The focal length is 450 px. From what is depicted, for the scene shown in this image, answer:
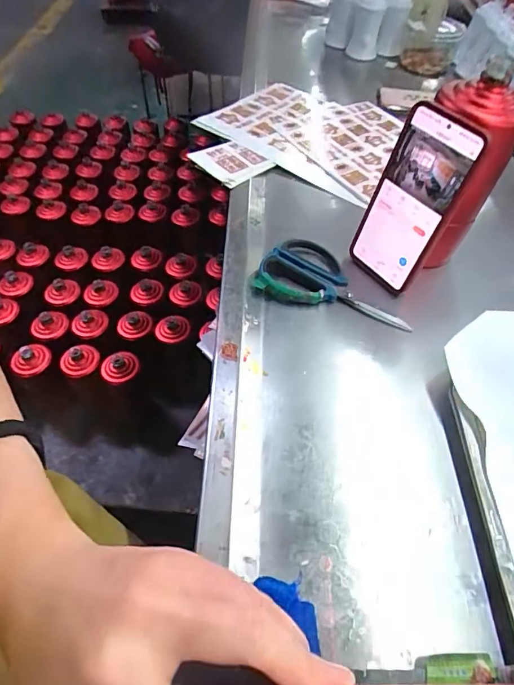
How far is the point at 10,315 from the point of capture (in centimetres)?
40.5

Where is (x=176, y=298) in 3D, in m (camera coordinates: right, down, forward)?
(-0.185, -0.101, 1.037)

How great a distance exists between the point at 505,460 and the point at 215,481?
0.867ft

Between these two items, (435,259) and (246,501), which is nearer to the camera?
(246,501)

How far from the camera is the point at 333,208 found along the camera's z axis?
59.2 cm

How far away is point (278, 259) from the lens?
0.48 m

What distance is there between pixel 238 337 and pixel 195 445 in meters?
0.27

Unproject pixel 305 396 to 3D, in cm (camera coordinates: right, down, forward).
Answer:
(4.3, 4.8, 39.8)

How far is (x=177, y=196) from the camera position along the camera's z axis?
1.30 metres

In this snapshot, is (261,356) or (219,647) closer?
(219,647)

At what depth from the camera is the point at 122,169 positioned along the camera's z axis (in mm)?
1333

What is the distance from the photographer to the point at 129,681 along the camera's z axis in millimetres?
163

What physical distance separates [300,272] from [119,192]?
3.206 feet

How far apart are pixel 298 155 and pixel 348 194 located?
4.03 inches

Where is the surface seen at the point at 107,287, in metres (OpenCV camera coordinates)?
(-0.348, -0.128, 1.049)

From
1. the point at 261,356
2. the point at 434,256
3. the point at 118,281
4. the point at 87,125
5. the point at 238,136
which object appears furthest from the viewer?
the point at 87,125

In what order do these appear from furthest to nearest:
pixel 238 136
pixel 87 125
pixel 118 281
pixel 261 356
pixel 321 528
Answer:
pixel 87 125 → pixel 118 281 → pixel 238 136 → pixel 261 356 → pixel 321 528

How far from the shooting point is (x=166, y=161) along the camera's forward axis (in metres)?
1.39

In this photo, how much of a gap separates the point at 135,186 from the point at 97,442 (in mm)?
752

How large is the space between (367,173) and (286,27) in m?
0.74

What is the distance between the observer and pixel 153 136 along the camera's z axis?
58.87 inches

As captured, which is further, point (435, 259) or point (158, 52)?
point (158, 52)

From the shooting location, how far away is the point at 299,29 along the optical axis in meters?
1.07
